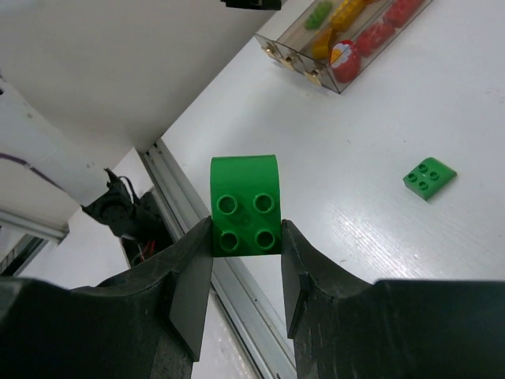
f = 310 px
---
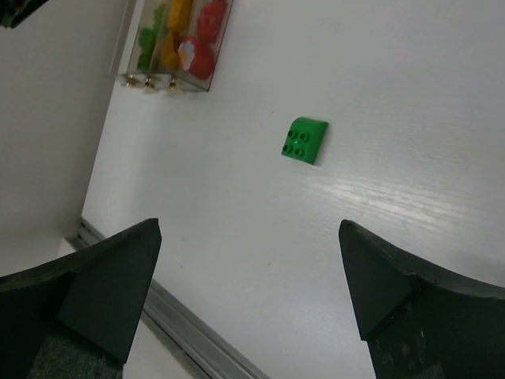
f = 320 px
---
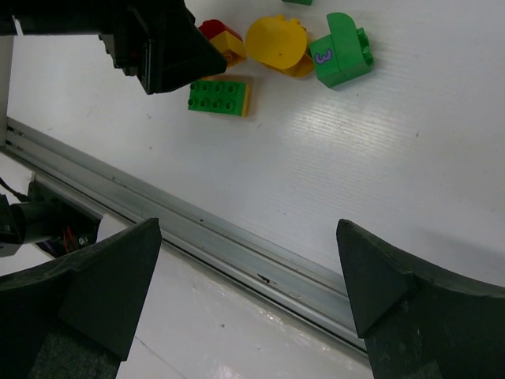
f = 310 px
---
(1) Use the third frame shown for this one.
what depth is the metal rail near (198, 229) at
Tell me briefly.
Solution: Roughly 36.9 centimeters from the viewpoint.
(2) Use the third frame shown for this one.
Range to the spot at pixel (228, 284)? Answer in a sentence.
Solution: I'd say 34.4 centimeters.
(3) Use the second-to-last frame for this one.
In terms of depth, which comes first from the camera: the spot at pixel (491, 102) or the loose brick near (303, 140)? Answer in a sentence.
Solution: It's the spot at pixel (491, 102).
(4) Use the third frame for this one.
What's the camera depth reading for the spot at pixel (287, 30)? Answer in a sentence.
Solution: The spot at pixel (287, 30) sits about 26.2 centimeters away.
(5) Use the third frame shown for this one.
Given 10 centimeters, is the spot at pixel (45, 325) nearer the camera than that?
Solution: yes
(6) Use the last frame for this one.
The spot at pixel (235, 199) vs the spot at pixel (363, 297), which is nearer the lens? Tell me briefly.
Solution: The spot at pixel (363, 297), I think.
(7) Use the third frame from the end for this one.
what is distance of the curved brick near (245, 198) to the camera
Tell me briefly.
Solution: Estimated at 14.2 centimeters.
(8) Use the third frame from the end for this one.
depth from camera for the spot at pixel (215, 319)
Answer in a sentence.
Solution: The depth is 43.9 centimeters.
